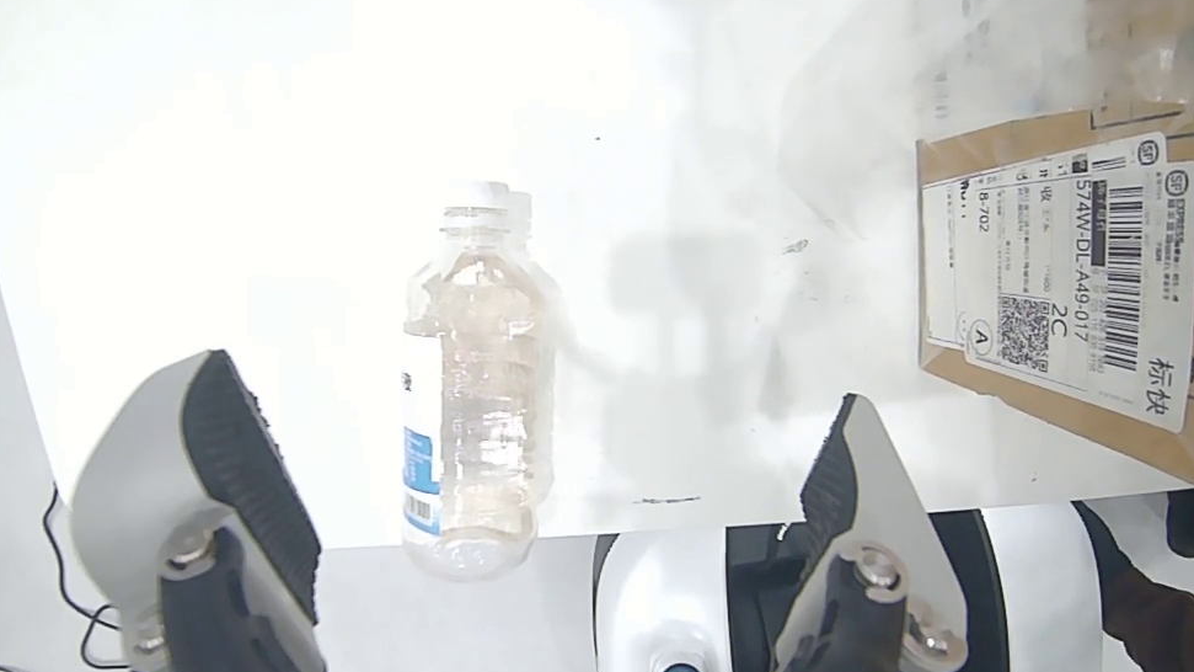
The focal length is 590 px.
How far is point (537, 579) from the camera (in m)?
1.032
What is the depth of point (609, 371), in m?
0.306
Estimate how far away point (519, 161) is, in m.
0.288
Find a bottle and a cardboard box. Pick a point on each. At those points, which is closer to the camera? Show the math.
Bottle: pixel (476, 309), depth ≈ 27.2 cm
Cardboard box: pixel (1126, 11), depth ≈ 15.3 cm
Compare the depths: 15.3 < 27.2
Answer: cardboard box
